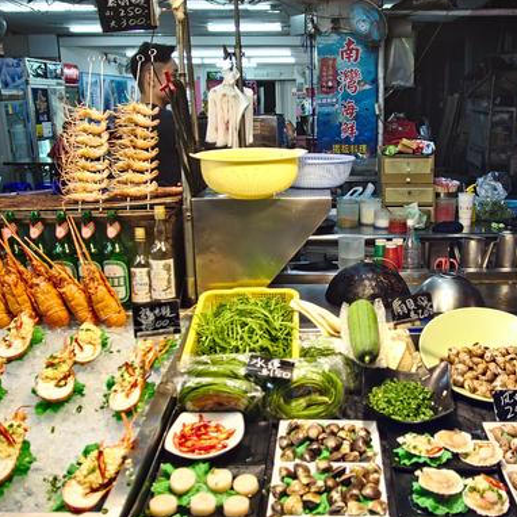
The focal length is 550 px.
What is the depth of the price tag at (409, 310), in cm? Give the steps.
Opposite edges: (390, 312), (433, 305)
Actual size ≈ 18.8 cm
Size in pixels = √((433 − 390)² + (312 − 305)²) = 44 px
Distance from the camera = focal length × actual size / size in pixels = 550 × 18.8 / 44 = 235.0 cm
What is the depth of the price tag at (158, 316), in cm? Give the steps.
Opposite edges: (131, 318), (180, 318)
Actual size ≈ 20.2 cm
Size in pixels = 180 − 131 = 49 px
Distance from the camera = focal length × actual size / size in pixels = 550 × 20.2 / 49 = 226.7 cm
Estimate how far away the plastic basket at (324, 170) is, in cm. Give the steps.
Opposite edges: (298, 168), (352, 170)
Actual size ≈ 29.7 cm
Size in pixels = √((352 − 298)² + (170 − 168)²) = 54 px
Distance from the camera = focal length × actual size / size in pixels = 550 × 29.7 / 54 = 302.5 cm
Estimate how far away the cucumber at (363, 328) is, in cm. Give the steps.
Opposite edges: (361, 299), (368, 364)
Actual size ≈ 25.2 cm
Size in pixels = √((368 − 361)² + (364 − 299)²) = 65 px
Distance from the camera = focal length × actual size / size in pixels = 550 × 25.2 / 65 = 213.2 cm
